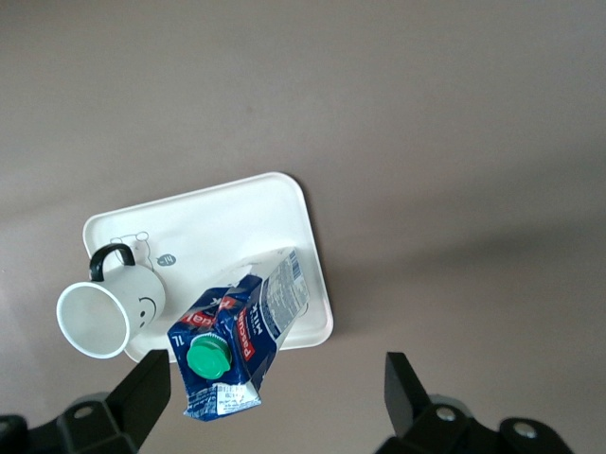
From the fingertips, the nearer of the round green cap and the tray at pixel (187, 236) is the round green cap.
